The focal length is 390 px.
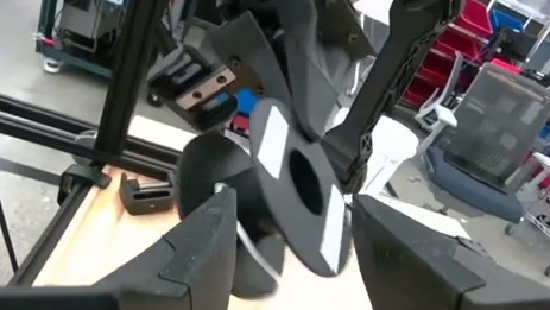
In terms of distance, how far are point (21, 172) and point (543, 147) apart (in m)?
3.444

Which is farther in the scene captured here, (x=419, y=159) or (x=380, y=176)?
(x=419, y=159)

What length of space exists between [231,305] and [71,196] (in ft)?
0.821

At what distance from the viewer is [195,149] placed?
0.145m

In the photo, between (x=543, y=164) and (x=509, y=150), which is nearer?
(x=543, y=164)

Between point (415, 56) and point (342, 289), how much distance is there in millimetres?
345

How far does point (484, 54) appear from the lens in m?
4.180

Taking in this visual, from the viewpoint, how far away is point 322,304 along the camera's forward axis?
515 millimetres

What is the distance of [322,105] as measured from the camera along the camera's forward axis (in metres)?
0.168

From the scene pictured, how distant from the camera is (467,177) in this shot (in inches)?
84.44

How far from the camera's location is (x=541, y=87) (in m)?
2.488

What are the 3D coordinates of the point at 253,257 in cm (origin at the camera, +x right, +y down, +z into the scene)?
(-0.7, 3.4, 12.9)

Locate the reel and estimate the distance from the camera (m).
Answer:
(294, 194), 0.137 m

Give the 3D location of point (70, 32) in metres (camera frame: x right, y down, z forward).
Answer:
(-1.258, -0.753, 2.286)

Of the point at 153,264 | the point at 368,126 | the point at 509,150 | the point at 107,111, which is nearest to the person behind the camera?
the point at 153,264

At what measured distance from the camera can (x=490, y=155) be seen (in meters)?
2.376

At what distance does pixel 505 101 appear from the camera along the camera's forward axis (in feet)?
8.057

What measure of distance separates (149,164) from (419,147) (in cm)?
195.6
